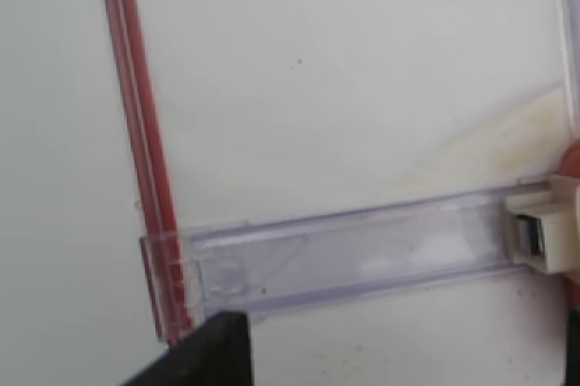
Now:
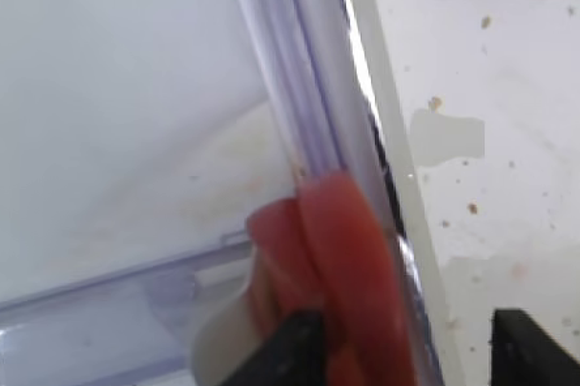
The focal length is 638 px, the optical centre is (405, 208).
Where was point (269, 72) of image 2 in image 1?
[568, 67]
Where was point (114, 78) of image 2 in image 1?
[469, 61]
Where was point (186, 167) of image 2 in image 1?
[501, 127]
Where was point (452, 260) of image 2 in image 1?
out of view
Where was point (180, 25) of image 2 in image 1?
[518, 30]
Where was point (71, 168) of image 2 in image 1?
[429, 119]
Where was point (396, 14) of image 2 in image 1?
out of view
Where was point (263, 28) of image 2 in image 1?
[569, 37]
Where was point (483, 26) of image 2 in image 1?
out of view
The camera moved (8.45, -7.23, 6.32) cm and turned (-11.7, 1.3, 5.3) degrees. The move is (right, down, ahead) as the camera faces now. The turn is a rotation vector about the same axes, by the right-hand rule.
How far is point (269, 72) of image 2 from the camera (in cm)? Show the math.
In image 1: (568, 67)
Lens distortion: small
Corrected for the turn = (568, 67) rotated by (11.7, -1.3, -5.3) degrees = (543, -92)
Disparity in x = 543 - 269 = 274 px
Pixels from centre = 543 - 405 = 138 px
Depth = (focal length × move right - pixels from centre × move ahead) / disparity = (638 × 8.45 - 138 × 6.32) / 274 = (5391.1 - 872.16) / 274 = 4518.94 / 274 = 16.5 cm
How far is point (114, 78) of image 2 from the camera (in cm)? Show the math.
In image 1: (469, 61)
Lens distortion: small
Corrected for the turn = (469, 61) rotated by (11.7, -1.3, -5.3) degrees = (437, -90)
Disparity in x = 437 - 114 = 323 px
Pixels from centre = 437 - 405 = 32 px
Depth = (focal length × move right - pixels from centre × move ahead) / disparity = (638 × 8.45 - 32 × 6.32) / 323 = (5391.1 - 202.24) / 323 = 5188.86 / 323 = 16.1 cm
